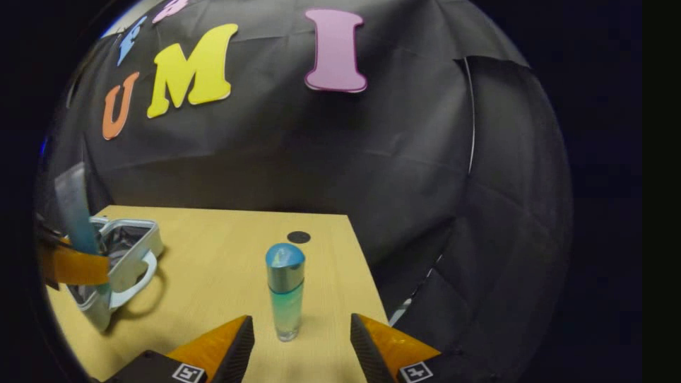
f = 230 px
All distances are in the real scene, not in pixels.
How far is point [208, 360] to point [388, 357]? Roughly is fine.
3 inches
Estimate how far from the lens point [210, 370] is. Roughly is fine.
2 inches
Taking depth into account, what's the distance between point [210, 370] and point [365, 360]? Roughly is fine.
3 inches
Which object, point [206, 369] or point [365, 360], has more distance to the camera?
point [365, 360]
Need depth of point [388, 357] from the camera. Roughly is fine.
3 inches
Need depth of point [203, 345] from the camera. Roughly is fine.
3 inches
